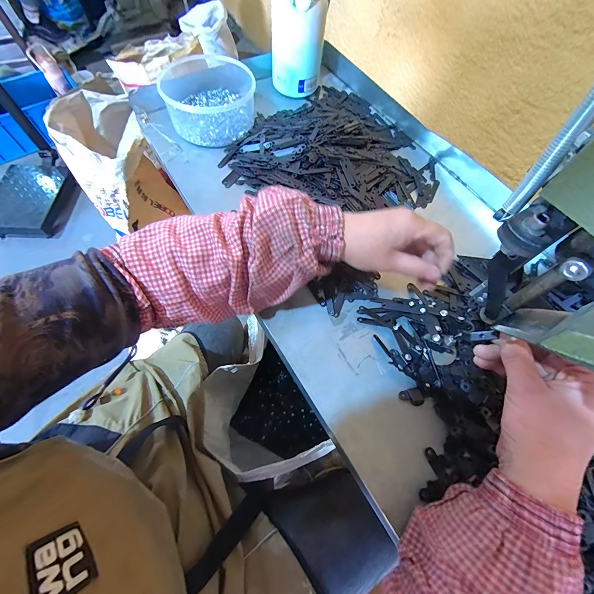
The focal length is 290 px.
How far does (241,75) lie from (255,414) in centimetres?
72.7

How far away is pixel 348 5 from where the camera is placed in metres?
1.391

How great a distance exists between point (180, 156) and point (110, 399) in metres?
0.415

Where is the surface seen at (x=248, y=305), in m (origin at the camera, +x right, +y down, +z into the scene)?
(-0.053, 0.009, 0.316)

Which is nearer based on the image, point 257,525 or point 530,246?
point 530,246

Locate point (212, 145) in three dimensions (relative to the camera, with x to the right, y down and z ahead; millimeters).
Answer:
(-142, -253, 485)

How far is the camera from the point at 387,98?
0.552 meters

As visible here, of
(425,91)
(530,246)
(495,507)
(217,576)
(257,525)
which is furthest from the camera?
(425,91)

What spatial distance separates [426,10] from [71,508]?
164.7cm

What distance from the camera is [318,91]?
57.5 centimetres

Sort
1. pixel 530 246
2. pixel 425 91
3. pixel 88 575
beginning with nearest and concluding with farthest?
pixel 530 246 → pixel 88 575 → pixel 425 91

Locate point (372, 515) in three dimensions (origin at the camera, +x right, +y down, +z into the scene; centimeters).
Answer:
(10.9, 31.7, 42.0)

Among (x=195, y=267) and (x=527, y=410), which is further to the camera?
(x=195, y=267)

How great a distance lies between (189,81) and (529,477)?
2.265 ft

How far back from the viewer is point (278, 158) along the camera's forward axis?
0.456 metres

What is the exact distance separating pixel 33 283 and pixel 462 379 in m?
0.406

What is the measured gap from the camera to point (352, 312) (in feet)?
1.191

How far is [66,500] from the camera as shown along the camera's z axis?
8.16 inches

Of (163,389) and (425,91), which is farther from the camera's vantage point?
(425,91)

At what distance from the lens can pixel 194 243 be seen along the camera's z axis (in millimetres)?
285

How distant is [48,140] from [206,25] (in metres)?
1.100

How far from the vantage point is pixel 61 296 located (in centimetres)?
22.5

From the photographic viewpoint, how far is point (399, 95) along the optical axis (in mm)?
1305
